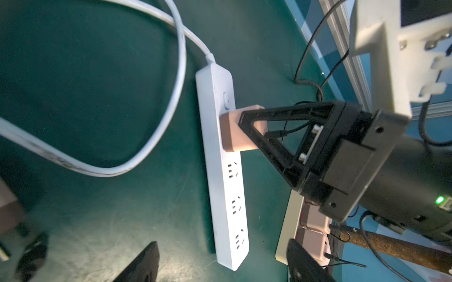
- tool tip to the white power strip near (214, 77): 6 in
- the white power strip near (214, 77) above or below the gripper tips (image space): above
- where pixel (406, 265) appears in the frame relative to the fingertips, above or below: below
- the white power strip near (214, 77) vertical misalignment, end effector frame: up 3 in
